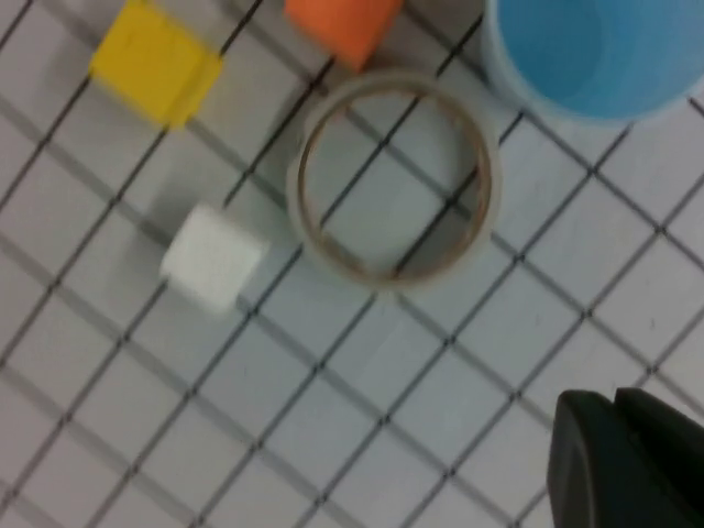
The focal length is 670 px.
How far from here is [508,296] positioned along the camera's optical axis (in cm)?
30.9

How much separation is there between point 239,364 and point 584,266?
167mm

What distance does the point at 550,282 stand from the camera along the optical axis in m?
0.31

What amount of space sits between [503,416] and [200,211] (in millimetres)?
167

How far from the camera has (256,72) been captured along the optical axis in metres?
0.30

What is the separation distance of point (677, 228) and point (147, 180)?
24.1 centimetres

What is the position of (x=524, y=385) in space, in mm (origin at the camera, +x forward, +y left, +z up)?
(314, -79, -54)

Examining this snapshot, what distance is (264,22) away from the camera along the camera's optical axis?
301mm

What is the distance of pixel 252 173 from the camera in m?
0.31

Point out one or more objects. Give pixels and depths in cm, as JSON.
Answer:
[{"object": "cup", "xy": [589, 50], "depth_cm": 29.3}]

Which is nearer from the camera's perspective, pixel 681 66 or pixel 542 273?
pixel 681 66

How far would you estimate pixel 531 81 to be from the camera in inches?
11.62

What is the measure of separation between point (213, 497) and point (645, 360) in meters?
0.21

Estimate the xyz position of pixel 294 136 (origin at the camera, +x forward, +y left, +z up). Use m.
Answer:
(0.305, 0.027, 0.061)

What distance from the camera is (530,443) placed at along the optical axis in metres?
0.32

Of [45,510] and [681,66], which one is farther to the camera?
[45,510]

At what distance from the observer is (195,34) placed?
0.990 ft
